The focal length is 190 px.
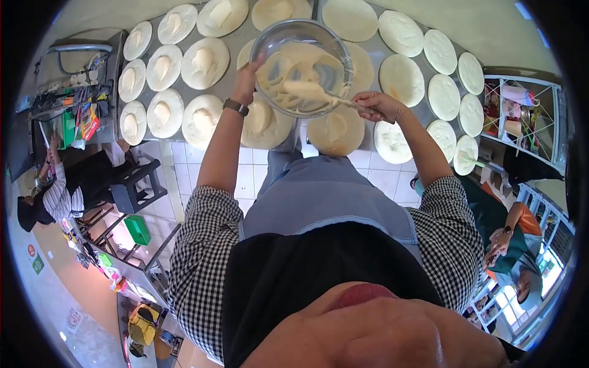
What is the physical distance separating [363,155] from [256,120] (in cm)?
101.1

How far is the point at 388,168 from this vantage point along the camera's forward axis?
137.0 centimetres

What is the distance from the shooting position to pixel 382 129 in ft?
1.94

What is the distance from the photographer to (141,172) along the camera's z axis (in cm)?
138.0

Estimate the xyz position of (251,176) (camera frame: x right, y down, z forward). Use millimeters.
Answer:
(-321, -36, 1410)

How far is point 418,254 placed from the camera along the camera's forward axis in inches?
7.09

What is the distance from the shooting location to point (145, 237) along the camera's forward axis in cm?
173.6

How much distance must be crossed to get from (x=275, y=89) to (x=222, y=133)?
19.7cm

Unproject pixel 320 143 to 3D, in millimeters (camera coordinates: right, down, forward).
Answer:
(88, -126, 618)

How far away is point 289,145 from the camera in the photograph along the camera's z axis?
2.074 ft

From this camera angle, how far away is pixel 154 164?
1391mm

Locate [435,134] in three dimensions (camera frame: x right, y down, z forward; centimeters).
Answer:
(56.7, -19.1, 58.1)

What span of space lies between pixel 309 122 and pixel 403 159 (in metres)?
0.39

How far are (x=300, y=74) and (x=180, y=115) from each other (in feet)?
1.54

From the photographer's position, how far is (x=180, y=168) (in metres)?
1.44

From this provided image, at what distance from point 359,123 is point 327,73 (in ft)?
0.67

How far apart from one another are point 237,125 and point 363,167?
120.7cm

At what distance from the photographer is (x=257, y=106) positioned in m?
0.56
